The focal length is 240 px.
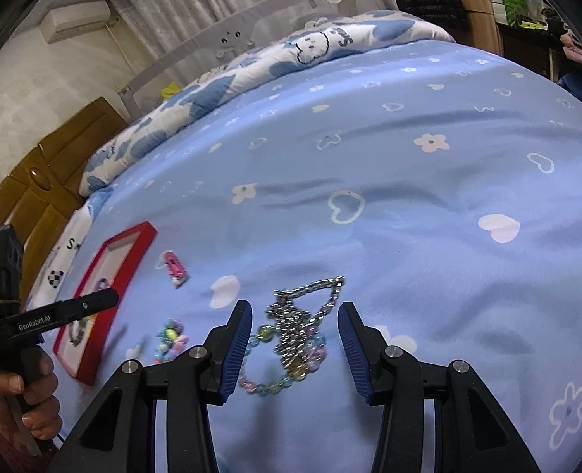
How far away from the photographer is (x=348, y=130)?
32.1 centimetres

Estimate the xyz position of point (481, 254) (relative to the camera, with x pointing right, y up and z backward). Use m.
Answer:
(0.135, -0.011, -0.128)

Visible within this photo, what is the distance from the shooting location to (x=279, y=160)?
33.4cm

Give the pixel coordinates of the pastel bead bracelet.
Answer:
(280, 367)

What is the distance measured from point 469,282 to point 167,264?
32.5cm

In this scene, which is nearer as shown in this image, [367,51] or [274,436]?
[274,436]

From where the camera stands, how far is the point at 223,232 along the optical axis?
0.277 metres

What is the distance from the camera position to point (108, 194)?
80.5 centimetres

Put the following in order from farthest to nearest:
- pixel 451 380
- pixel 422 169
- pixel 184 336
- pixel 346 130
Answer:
pixel 346 130, pixel 422 169, pixel 184 336, pixel 451 380

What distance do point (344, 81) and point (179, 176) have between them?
45.8 centimetres

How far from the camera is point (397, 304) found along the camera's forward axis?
0.448 ft

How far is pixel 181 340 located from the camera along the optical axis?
186mm

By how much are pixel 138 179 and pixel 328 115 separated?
2.165 ft

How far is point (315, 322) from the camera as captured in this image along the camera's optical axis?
0.156 metres

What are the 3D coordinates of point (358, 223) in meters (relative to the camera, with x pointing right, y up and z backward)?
(0.059, 0.011, -0.202)

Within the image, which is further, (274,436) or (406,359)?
(274,436)

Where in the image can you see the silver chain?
(307, 309)

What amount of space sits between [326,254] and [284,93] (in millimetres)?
581

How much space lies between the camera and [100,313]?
0.781 feet
